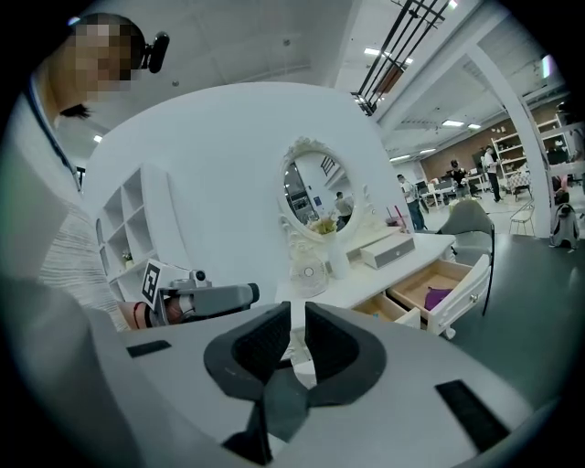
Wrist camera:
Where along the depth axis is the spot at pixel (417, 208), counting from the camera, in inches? From the lens, the spot at pixel (417, 208) is about 121 inches away.
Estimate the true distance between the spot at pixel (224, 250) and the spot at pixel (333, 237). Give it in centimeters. The distance of the spot at pixel (224, 250) from the spot at pixel (333, 237) is about 69 centimeters.
